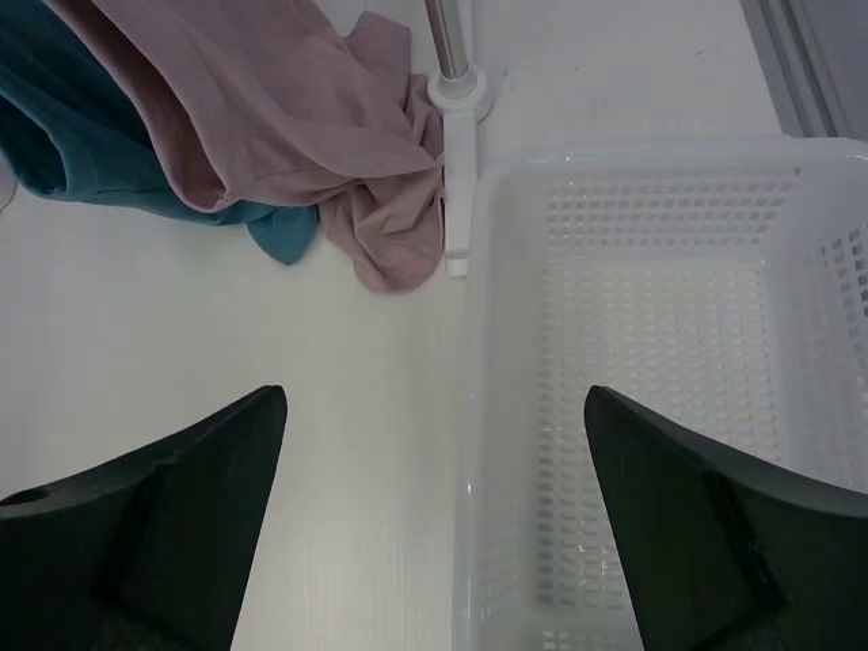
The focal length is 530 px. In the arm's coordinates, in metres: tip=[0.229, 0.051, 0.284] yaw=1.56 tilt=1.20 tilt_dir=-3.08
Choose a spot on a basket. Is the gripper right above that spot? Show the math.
Basket: at (688, 274)
Spot straight below the gripper: (487, 456)
Error right in the image ≈ 0.158 m
Error up in the image ≈ 0.148 m
Image right, in the arm's axes = (cos(yaw), sin(yaw)) = (cos(1.56), sin(1.56)) = (0.011, 1.000)
Image up, in the arm's axes = (-sin(yaw), cos(yaw)) = (-1.000, 0.011)
Move = error right × image right + error up × image up = 0.158 × (0.011, 1.000) + 0.148 × (-1.000, 0.011) = (-0.146, 0.160) m
Goal = tip + move = (0.229, 0.051) + (-0.146, 0.160) = (0.083, 0.211) m
Length of the move = √((-0.146)² + 0.160²) = 0.217 m
Lined up (within 0.02 m)? 0.217 ≥ 0.02, so no
